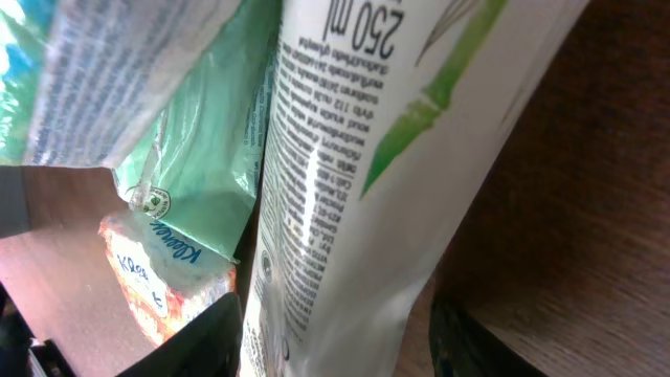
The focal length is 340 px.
How far does the camera sit from the point at [204, 300]? In cm, please.
=> 11.4
Along the viewing direction, how far away is the point at [131, 244]? In cm, please.
=> 12.1
What depth would a depth sensor at the camera report for the point at [446, 258]? In cm, please.
=> 9.4
In this picture, how far from the camera is the point at [588, 62]? In cm, please.
=> 6.7
